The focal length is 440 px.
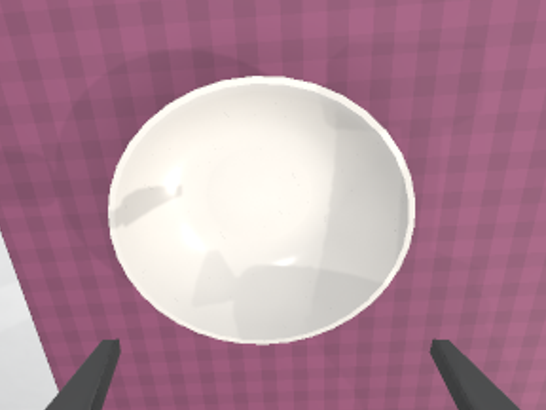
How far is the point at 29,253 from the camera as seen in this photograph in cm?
25.8

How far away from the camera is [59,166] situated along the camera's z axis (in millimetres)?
233

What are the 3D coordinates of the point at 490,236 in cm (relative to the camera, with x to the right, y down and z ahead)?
(12.7, 1.8, 26.7)

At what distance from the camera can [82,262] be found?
263mm

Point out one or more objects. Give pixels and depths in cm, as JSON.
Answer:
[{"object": "bowl", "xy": [262, 209], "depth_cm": 24.7}]

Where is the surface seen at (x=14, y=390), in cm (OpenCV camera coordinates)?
(-89.8, 64.0, 146.5)

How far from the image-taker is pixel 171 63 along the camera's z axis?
0.693 ft

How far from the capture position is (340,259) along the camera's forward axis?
0.817 ft

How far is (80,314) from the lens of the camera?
0.281 m

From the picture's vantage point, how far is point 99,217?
0.249 meters

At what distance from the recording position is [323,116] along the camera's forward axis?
0.683 ft
